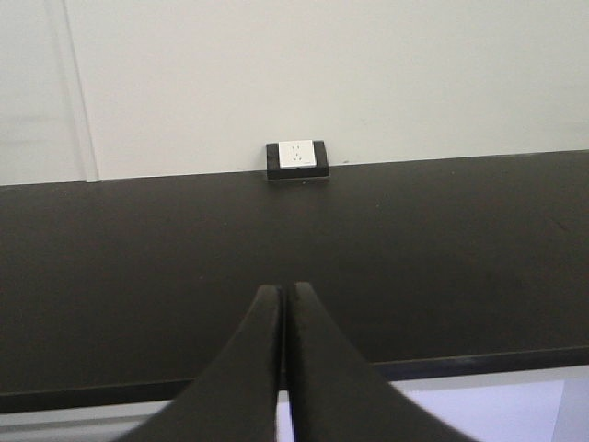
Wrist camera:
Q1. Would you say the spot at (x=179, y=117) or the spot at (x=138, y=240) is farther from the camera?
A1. the spot at (x=179, y=117)

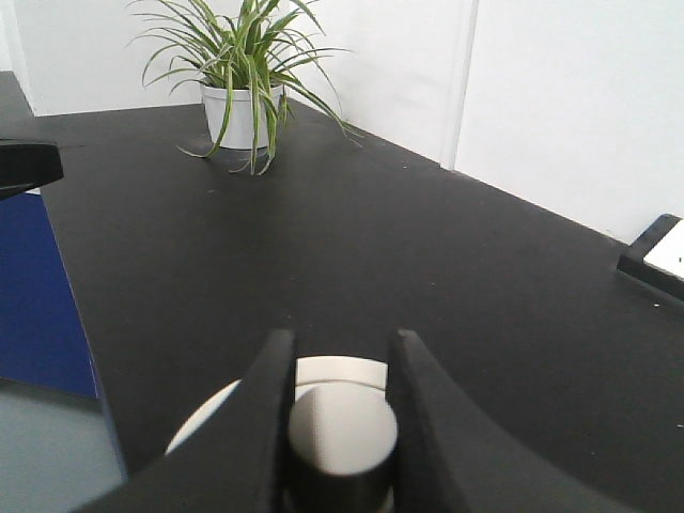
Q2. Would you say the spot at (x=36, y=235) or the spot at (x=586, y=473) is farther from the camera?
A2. the spot at (x=36, y=235)

